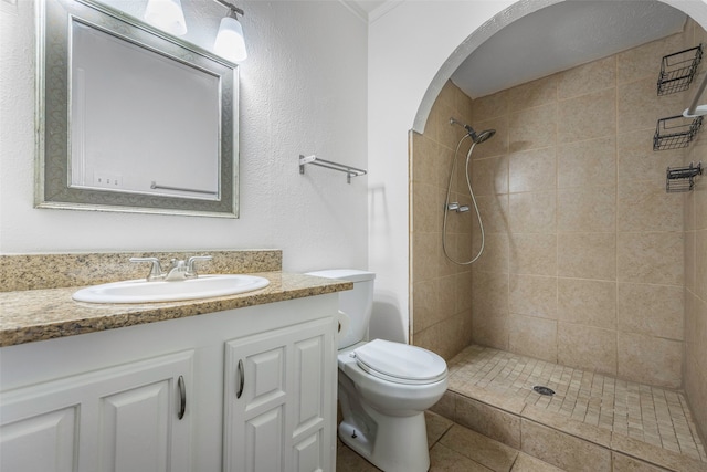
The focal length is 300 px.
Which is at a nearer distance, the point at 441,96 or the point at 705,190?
the point at 705,190

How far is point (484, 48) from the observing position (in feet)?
6.66

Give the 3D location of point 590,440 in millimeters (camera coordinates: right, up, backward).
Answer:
(1050, -905, -1344)

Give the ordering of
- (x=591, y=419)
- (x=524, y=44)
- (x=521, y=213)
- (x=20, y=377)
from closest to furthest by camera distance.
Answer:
1. (x=20, y=377)
2. (x=591, y=419)
3. (x=524, y=44)
4. (x=521, y=213)

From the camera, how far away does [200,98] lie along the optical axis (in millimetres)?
1320

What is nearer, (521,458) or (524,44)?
(521,458)

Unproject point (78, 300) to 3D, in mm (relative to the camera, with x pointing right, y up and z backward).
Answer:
(-685, -160, -757)

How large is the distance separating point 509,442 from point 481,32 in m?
2.13

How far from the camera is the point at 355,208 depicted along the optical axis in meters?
2.00

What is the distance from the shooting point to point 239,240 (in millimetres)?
1427

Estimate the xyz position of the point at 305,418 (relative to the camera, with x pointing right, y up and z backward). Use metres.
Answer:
(-0.16, -0.62, -1.04)

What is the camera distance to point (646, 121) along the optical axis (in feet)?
6.27

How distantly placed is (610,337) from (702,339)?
2.31ft

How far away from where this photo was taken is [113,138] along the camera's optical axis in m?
1.10

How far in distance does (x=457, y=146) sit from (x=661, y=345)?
5.96ft

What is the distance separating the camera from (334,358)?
1.13 meters

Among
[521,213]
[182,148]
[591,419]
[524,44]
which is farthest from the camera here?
[521,213]

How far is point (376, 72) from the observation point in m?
2.07

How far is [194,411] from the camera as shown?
31.6 inches

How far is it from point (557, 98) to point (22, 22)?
2.88 metres

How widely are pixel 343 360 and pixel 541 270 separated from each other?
1.73 metres

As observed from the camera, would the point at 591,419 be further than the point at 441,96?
No

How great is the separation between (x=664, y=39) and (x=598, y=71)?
33 centimetres
